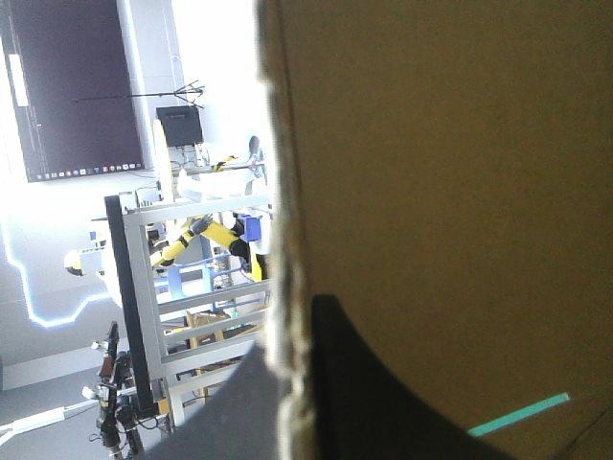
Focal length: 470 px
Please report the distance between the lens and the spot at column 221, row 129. 416cm.
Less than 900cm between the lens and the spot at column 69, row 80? Yes.
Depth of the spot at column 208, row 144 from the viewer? 466cm.
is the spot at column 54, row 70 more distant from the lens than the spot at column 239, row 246 Yes.
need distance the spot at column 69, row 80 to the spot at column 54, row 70 16cm.
